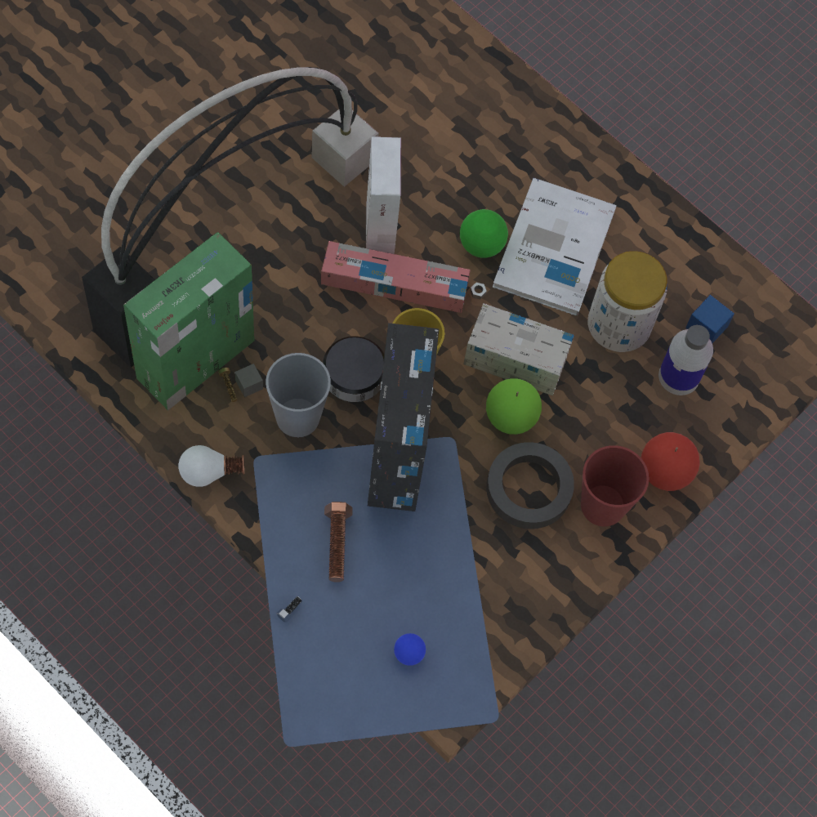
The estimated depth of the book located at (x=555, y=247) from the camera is 8.2 ft.
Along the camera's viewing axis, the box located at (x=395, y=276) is 8.0 ft out.
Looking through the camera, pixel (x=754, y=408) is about 8.0 ft away.
